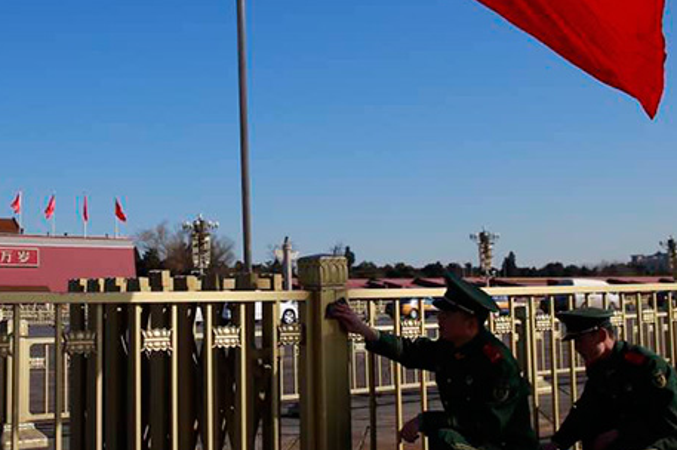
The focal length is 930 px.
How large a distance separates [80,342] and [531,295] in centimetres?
269

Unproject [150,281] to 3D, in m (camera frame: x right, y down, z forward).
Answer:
(-0.76, 0.23, 3.75)

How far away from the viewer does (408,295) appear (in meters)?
4.61

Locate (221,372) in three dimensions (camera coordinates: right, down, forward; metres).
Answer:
(-0.49, 0.61, 3.90)

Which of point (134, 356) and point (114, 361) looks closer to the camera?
point (134, 356)

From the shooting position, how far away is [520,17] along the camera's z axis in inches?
191

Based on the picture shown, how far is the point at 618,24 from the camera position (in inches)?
200

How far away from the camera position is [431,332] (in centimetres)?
538

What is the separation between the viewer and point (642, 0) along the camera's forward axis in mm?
5226

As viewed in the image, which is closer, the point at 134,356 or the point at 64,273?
the point at 134,356

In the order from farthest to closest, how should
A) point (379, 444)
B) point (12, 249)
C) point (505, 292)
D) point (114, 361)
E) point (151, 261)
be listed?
point (151, 261) > point (12, 249) > point (379, 444) > point (505, 292) > point (114, 361)

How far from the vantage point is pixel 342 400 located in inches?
153

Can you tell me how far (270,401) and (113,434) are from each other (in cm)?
80

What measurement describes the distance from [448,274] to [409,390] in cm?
693

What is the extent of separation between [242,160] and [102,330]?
995 mm

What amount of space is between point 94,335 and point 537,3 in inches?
114

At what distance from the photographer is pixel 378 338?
3825mm

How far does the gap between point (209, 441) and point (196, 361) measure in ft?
1.27

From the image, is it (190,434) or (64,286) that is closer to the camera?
(190,434)

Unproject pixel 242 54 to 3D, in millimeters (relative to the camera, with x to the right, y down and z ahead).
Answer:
(-454, -806, 4321)

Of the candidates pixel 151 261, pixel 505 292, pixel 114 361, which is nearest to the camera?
pixel 114 361

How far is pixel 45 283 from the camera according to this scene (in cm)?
4273

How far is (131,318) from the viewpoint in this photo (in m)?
3.92
